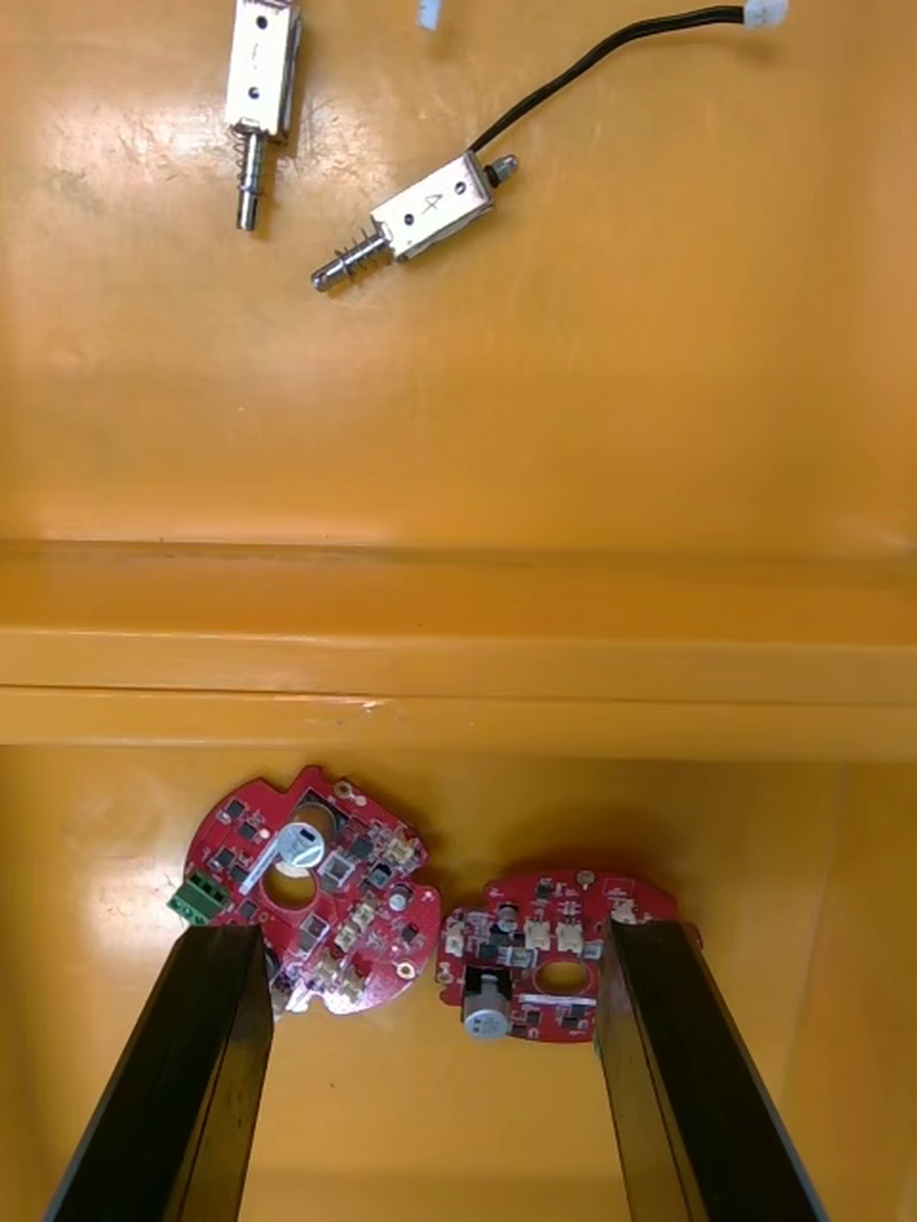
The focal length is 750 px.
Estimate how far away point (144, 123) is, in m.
0.199
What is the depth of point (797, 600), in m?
0.198
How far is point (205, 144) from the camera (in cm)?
20.0
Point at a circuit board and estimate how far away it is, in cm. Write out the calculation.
Pixel: (363, 923)
Edge pixels: (223, 800), (408, 984)
Span in the image = sqrt((408 - 223)**2 + (984 - 800)**2) = 261 px
True span ~ 9.1 cm
Depth = focal length * true span / span in the image = 750 * 9.1 / 261 = 26.1 cm
